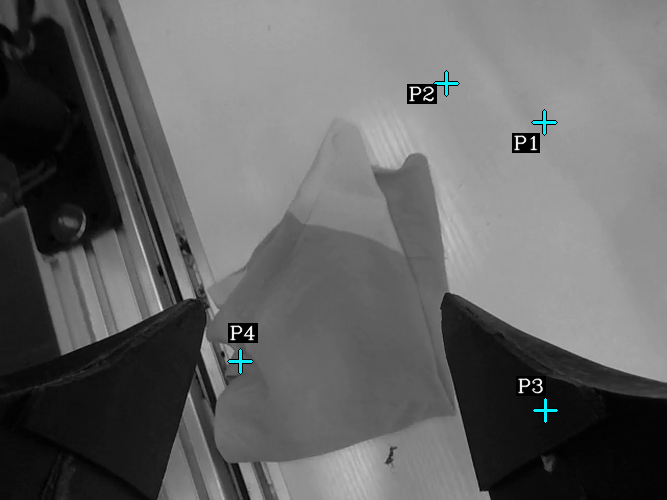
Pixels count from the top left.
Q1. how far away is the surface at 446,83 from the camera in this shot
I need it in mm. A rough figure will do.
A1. 279mm

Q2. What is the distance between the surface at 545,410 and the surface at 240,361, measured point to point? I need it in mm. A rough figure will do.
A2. 222mm

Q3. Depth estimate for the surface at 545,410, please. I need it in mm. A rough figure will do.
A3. 75mm

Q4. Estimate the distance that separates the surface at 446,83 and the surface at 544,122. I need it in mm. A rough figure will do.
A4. 68mm

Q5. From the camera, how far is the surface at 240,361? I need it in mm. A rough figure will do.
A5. 268mm

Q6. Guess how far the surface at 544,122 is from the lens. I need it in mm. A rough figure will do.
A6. 262mm

